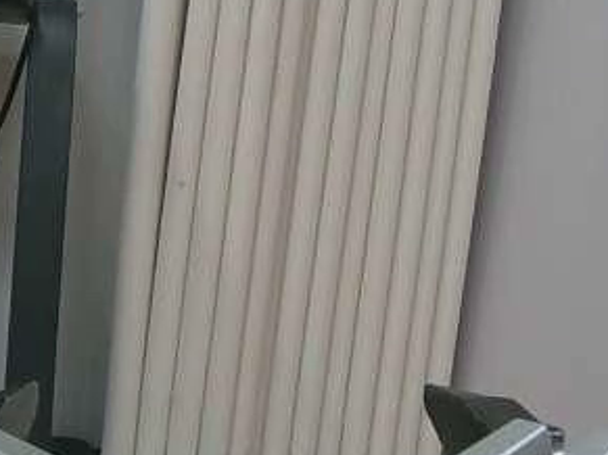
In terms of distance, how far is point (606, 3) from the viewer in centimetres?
77.7

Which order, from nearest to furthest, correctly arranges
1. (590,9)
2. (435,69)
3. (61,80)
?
(61,80) < (590,9) < (435,69)

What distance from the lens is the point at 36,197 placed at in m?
0.67

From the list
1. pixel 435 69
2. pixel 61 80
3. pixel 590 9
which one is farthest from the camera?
pixel 435 69

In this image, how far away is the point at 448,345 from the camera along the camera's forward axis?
36.93 inches

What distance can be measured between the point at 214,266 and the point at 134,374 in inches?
5.58

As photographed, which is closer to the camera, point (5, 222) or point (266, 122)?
point (266, 122)

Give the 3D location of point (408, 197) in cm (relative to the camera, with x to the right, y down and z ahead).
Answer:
(10.7, -3.2, 88.8)

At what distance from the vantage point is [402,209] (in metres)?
0.89

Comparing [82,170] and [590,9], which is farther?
[82,170]

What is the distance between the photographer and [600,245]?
770 millimetres

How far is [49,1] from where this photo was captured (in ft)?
2.13

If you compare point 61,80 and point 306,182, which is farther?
point 306,182

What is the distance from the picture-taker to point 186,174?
2.672ft

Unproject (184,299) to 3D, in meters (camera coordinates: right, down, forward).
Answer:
(-0.124, 0.074, 0.834)

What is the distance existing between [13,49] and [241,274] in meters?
0.36

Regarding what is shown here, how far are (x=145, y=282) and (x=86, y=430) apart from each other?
0.25m

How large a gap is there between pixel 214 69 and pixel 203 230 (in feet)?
0.53

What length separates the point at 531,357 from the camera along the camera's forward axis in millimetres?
851

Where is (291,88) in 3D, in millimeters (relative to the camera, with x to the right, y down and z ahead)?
(-15, -141, 834)

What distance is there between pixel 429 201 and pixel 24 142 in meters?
0.44

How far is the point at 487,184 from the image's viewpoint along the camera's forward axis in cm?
93.9

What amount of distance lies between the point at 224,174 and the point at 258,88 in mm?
92
